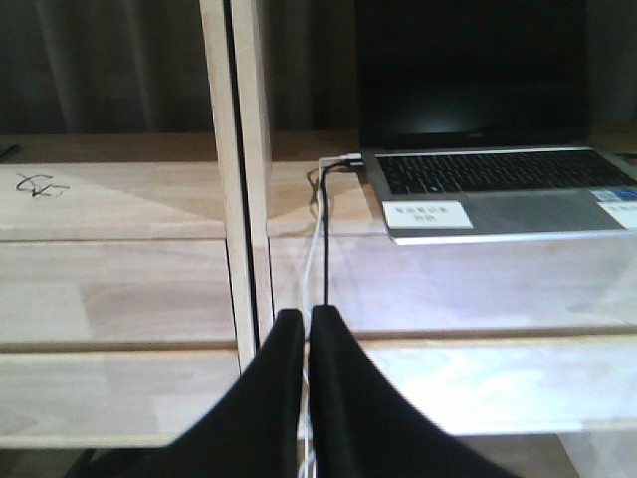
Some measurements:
**From this vantage point, how far off is the point at (426, 281)? Round it.**
0.54 m

**Looking at this photo, what's the depth of the point at (105, 255)? Round it.**
0.53 m

**Has the point at (318, 313) got more than 0.05 m of space between it and the camera? True or false?**
true

**Assess if the point at (443, 255) is at a larger distance from the camera than the point at (517, 377). True or false?**
false

**The point at (541, 358) is how far from the camera? Round it.**
0.60 m

